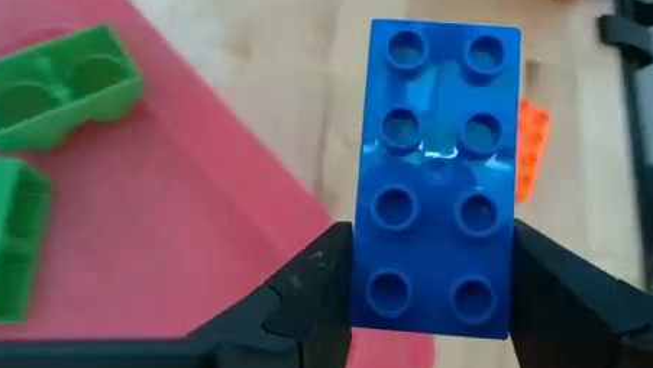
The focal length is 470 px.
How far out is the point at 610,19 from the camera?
350mm

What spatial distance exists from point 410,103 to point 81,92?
0.584ft

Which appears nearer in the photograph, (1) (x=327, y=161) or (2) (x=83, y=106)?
(2) (x=83, y=106)

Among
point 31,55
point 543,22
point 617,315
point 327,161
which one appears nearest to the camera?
point 617,315

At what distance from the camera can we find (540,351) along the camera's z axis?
0.254ft

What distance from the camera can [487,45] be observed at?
0.093m

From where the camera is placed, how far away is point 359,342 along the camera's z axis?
0.243 metres

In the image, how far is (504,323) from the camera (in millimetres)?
87

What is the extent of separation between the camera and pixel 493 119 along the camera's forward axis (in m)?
0.089

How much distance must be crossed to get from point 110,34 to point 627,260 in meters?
0.330

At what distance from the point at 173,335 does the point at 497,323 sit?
0.583 ft

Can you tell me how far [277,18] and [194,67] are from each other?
0.196 feet

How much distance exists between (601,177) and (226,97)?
0.840ft

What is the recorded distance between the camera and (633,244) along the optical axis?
0.986 ft

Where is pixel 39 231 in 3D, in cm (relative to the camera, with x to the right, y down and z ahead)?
(-12.5, 2.0, 22.1)

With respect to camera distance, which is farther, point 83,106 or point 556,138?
point 556,138

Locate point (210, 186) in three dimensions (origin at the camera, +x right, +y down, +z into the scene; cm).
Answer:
(-5.9, 0.1, 24.9)

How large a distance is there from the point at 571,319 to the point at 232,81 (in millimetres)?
234

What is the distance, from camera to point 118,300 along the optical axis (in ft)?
0.737

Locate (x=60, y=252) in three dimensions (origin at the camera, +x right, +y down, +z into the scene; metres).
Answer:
(-0.119, 0.031, 0.225)

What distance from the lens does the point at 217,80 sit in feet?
0.875

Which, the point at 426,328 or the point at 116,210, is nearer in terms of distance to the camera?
the point at 426,328

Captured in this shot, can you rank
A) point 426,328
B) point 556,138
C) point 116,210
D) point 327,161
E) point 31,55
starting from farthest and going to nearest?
point 556,138 → point 327,161 → point 116,210 → point 31,55 → point 426,328
